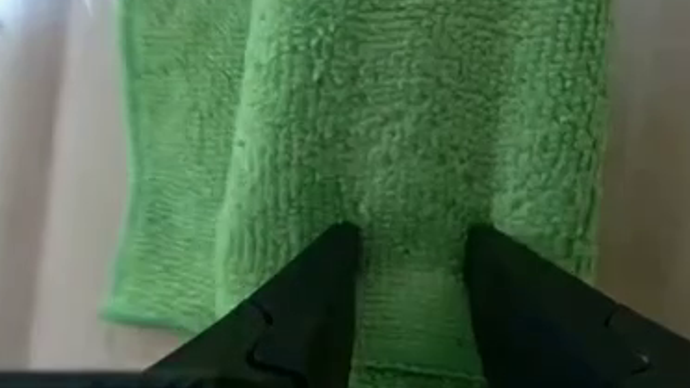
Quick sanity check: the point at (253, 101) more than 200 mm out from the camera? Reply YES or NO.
NO
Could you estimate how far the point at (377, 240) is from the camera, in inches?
4 in
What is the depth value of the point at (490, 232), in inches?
4 in
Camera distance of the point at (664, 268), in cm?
11 cm
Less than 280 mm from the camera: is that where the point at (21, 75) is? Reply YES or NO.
YES
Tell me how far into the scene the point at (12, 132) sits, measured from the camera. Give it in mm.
140 mm
